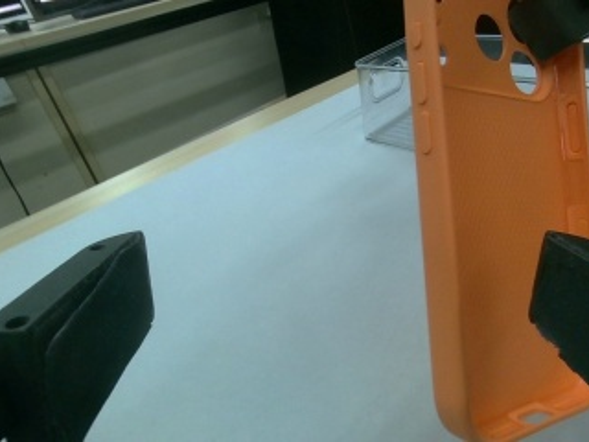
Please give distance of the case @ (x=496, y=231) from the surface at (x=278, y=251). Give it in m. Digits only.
0.154
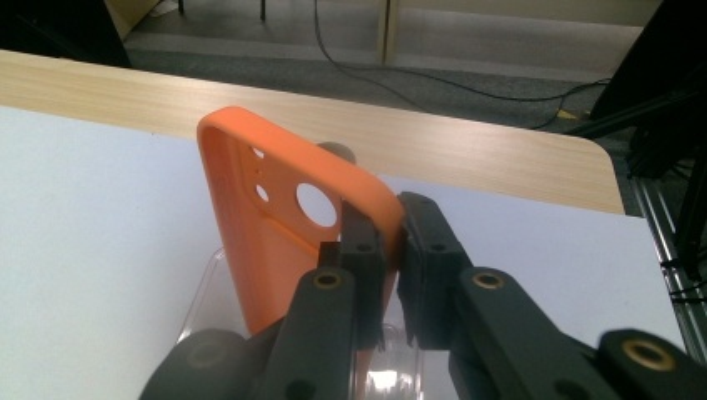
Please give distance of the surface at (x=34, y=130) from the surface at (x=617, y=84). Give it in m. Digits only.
1.320
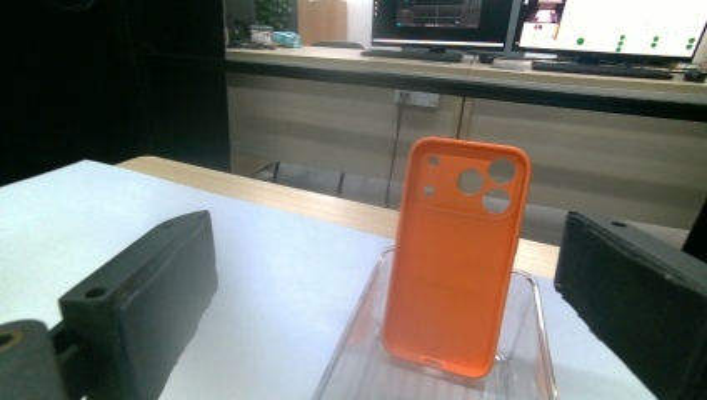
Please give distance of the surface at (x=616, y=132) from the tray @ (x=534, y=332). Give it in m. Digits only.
1.297
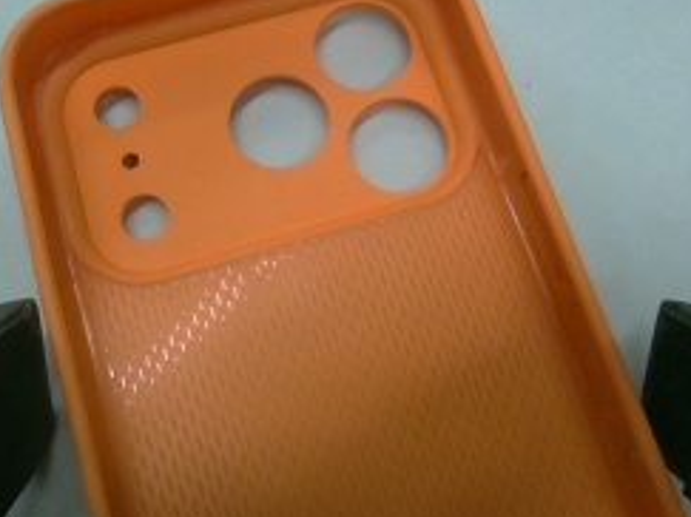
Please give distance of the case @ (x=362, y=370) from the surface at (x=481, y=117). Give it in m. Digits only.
0.046
